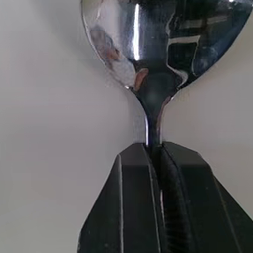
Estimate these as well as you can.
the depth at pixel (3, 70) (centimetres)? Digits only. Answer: 10.2
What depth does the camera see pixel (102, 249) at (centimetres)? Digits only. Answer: 6.1
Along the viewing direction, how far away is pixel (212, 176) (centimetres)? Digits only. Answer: 7.6
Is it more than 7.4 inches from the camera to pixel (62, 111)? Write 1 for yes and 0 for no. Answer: 0
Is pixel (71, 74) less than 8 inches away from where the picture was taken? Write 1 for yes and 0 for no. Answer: 1
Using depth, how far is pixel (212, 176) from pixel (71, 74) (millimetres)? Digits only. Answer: 51
